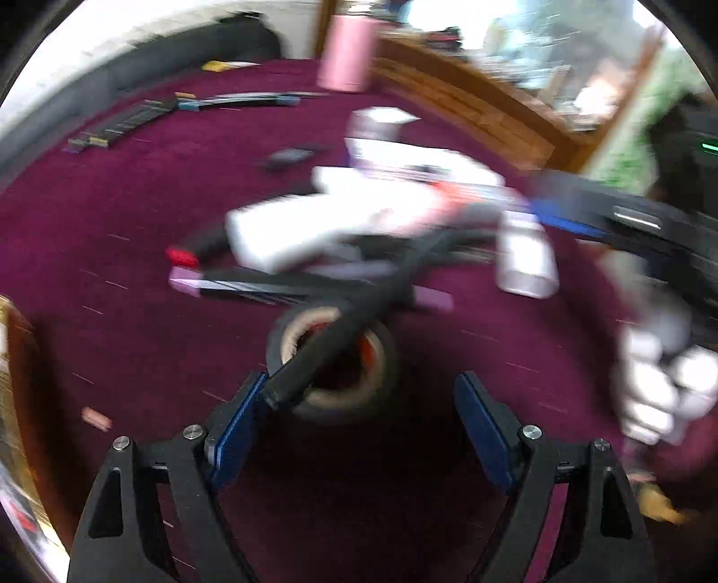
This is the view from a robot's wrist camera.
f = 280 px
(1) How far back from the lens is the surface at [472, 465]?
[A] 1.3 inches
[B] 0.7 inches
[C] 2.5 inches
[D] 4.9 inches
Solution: [D]
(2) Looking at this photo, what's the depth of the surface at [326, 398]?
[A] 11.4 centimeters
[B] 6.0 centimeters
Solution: [A]
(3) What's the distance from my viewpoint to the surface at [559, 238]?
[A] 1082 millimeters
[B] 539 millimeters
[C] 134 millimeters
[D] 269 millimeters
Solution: [D]
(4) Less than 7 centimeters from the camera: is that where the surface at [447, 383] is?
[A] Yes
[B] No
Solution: [B]
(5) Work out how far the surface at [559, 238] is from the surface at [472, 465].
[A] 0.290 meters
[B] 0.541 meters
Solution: [A]
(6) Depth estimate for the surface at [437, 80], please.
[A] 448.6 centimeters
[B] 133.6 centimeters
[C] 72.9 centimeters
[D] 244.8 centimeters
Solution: [C]
